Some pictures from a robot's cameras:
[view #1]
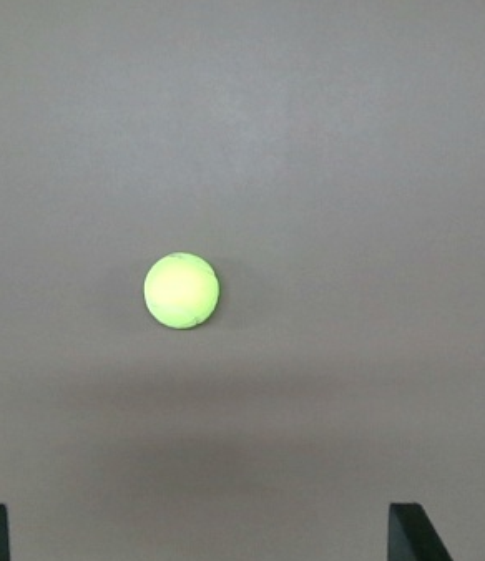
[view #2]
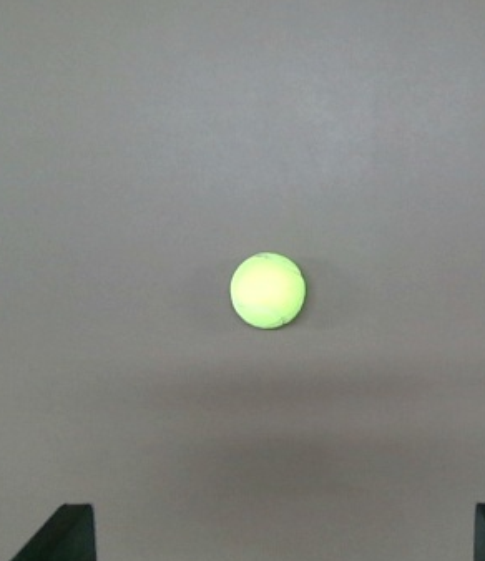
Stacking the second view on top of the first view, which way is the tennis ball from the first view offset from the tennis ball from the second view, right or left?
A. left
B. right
A
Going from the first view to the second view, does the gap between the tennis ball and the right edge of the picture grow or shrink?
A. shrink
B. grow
A
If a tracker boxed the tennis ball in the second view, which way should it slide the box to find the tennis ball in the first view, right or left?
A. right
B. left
B
